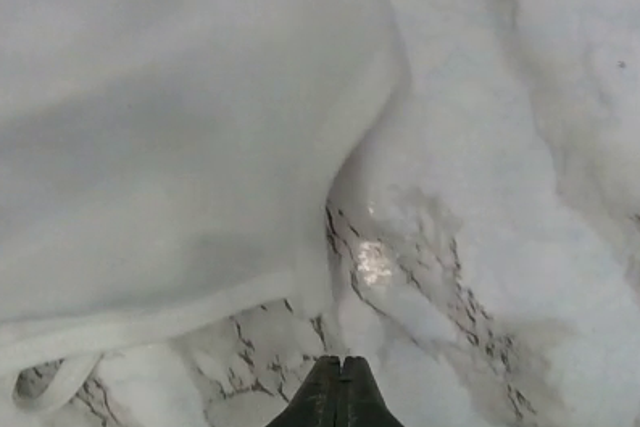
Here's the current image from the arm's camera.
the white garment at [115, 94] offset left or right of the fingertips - Left: 5.2 centimetres.
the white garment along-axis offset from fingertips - 4.8 centimetres.
